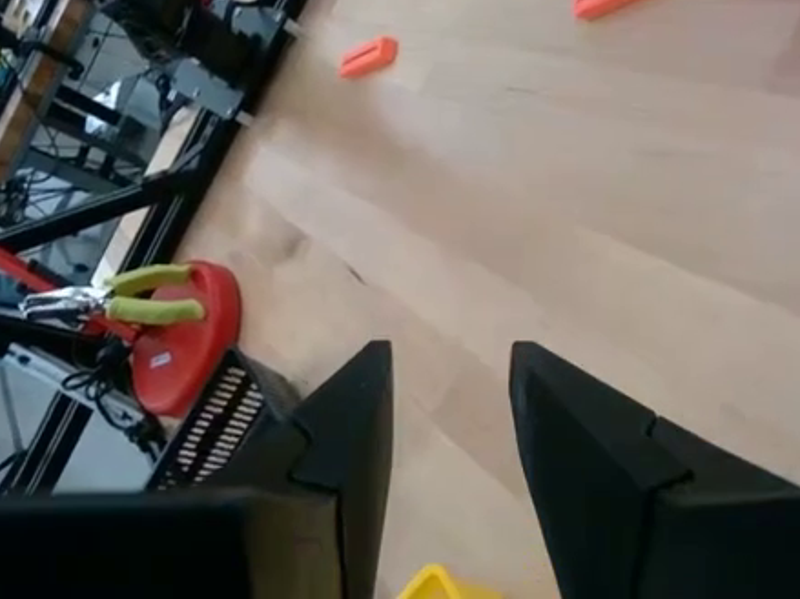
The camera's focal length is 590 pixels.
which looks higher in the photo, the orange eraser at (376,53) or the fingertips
the orange eraser at (376,53)
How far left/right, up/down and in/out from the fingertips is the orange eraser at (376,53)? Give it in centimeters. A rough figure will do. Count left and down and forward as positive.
[3, -5, 43]
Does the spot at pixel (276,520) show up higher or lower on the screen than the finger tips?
lower
